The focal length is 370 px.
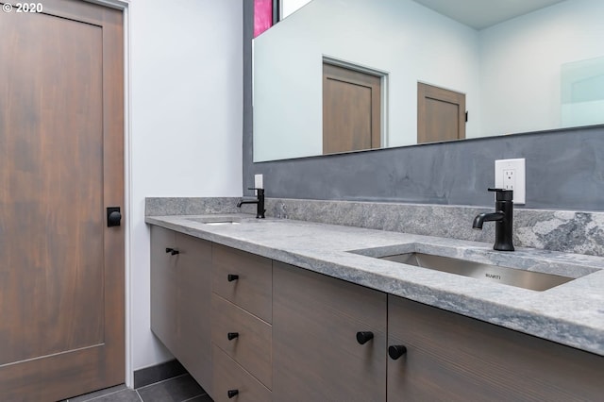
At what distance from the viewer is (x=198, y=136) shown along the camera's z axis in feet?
7.12

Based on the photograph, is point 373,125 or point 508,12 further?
point 373,125

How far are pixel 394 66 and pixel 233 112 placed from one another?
3.83ft

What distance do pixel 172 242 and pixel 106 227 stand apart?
0.47 m

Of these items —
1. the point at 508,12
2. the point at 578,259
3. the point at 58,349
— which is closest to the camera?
the point at 578,259

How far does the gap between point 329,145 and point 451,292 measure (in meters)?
1.28

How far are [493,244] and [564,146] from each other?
32 centimetres

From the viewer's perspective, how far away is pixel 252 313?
1113 mm

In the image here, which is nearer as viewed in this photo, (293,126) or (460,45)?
(460,45)

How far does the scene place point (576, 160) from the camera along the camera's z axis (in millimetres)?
961

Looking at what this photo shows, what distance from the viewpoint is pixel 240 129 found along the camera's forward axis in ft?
7.69

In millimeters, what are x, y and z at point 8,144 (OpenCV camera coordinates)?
(-1337, -255, 1675)

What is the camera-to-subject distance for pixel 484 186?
3.79 ft

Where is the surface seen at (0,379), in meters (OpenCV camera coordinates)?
(-1.36, 0.81, 1.66)

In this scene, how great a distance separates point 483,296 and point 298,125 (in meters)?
1.59

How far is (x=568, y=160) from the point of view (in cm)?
97

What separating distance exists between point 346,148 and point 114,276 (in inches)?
54.1

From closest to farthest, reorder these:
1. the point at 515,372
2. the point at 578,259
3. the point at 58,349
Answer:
the point at 515,372, the point at 578,259, the point at 58,349

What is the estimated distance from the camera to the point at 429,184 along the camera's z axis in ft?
4.31

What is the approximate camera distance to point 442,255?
3.40ft

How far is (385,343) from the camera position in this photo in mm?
682

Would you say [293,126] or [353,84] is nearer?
[353,84]

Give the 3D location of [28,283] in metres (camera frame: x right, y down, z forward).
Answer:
(-1.28, 0.39, 1.72)
